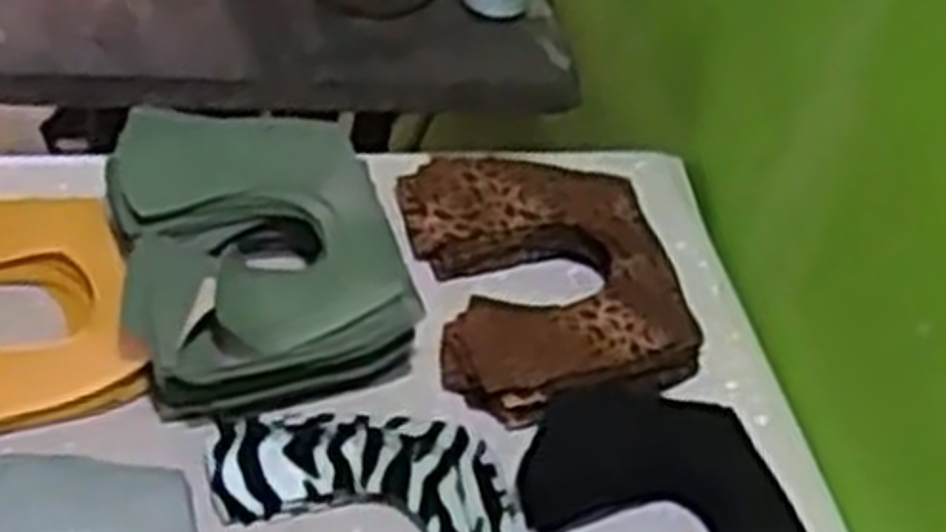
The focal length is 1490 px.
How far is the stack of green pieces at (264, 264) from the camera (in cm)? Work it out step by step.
Edge pixels: (122, 302), (421, 302)
Actual size ~ 15.7 cm
Apparent size = 421 - 122 = 299 px
Depth = focal length * actual size / apparent size = 1490 * 15.7 / 299 = 78.2 cm
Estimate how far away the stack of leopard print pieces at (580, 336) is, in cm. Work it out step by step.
Edge pixels: (459, 156), (527, 424)
Actual size ~ 15.1 cm
Apparent size = sqrt((527 - 459)**2 + (424 - 156)**2) = 276 px
Depth = focal length * actual size / apparent size = 1490 * 15.1 / 276 = 81.5 cm
